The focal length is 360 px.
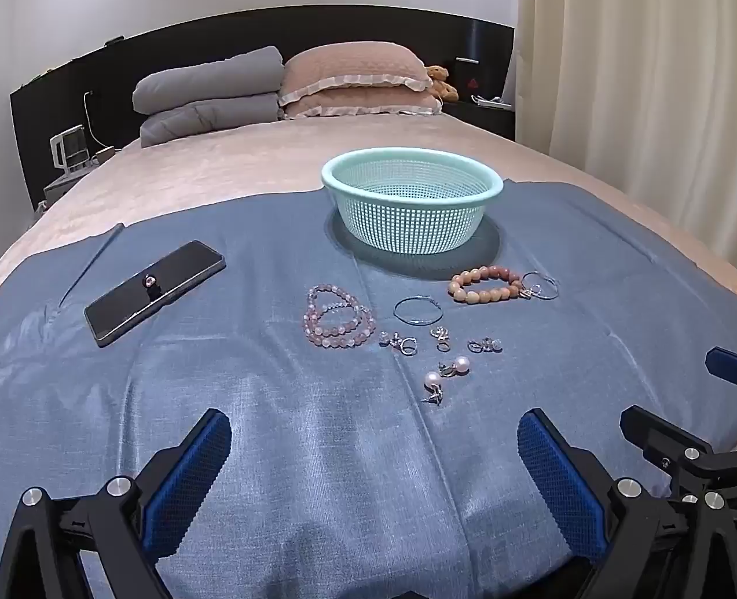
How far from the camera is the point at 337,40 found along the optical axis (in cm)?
143.0

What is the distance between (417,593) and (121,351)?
29.4cm

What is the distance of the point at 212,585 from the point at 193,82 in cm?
151.1

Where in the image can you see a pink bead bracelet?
[340,316]

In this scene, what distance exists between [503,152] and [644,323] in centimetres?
68.9

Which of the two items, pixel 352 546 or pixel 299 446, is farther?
pixel 299 446

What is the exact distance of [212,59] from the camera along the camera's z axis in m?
1.331

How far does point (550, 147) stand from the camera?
142.3 centimetres

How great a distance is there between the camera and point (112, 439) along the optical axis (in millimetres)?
183

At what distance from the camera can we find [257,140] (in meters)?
0.926

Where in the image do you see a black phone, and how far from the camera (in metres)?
[155,293], 0.310 metres

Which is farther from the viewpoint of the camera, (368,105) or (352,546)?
(368,105)

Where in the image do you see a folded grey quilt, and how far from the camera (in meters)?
[211, 92], 1.131 meters

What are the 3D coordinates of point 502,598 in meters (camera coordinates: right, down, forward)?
(0.074, 0.164, 0.134)

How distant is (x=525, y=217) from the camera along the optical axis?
46.5cm

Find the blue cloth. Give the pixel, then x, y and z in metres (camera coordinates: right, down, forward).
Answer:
(315, 456), at (-0.032, 0.092, 0.194)

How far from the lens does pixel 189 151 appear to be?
35.82 inches

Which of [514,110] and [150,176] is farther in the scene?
[514,110]

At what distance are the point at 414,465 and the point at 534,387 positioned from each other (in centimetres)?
11.0

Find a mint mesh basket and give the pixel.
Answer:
(412,206)

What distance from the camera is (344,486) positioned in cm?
18.0

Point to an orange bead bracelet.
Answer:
[484, 285]

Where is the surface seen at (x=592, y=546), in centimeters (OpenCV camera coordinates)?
(4.9, 5.4, 5.2)
